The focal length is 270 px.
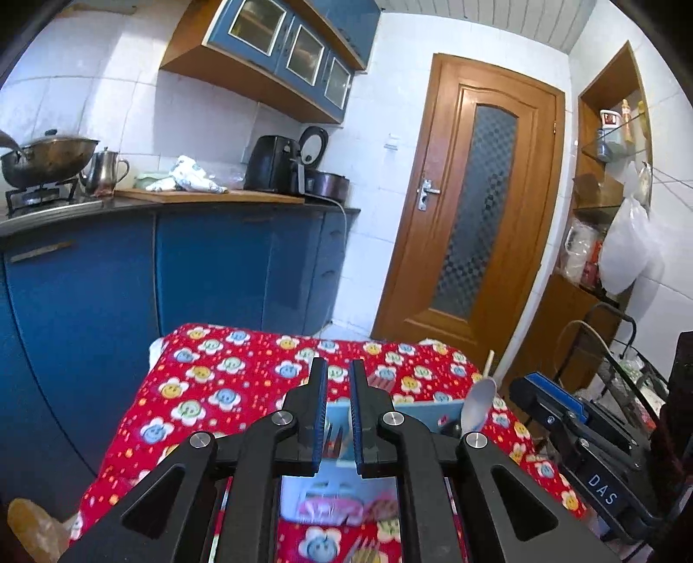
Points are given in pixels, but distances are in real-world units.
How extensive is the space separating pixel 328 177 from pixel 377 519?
1422 millimetres

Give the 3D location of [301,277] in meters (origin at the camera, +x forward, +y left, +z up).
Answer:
(1.235, 0.182, 0.087)

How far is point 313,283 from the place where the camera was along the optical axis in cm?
135.6

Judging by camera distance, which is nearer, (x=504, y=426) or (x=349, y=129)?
(x=504, y=426)

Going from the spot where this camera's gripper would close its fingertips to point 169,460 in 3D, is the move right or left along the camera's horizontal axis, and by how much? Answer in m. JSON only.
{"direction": "left", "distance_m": 0.049}

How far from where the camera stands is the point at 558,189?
104.1 cm

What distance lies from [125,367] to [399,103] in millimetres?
1774

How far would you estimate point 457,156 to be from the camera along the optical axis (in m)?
1.228

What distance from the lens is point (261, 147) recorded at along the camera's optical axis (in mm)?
1055

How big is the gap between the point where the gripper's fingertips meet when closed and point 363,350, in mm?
359

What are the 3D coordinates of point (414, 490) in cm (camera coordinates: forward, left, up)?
(5.0, -1.8, -4.7)

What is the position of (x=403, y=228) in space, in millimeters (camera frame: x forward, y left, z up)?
(1466, -360, 387)

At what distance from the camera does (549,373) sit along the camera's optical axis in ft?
2.853

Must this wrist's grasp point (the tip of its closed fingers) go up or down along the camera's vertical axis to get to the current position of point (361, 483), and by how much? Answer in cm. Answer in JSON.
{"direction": "down", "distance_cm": 9.8}

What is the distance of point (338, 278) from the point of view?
167.5 cm

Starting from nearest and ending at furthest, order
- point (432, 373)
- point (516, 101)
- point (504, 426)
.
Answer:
point (504, 426) < point (432, 373) < point (516, 101)

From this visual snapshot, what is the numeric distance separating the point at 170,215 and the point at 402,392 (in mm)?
603

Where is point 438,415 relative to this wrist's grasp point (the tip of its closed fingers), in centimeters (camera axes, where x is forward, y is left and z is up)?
(10.1, -9.6, -8.2)

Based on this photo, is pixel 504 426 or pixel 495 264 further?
pixel 495 264

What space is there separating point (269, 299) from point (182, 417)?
812mm

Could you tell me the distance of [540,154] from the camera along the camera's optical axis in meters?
1.029

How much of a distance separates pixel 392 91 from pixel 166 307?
5.348 feet

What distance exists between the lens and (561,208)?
105.7cm

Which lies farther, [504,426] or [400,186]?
[400,186]

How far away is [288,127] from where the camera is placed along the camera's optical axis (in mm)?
1398

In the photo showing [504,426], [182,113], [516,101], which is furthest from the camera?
[516,101]

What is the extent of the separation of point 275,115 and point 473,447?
1672 millimetres
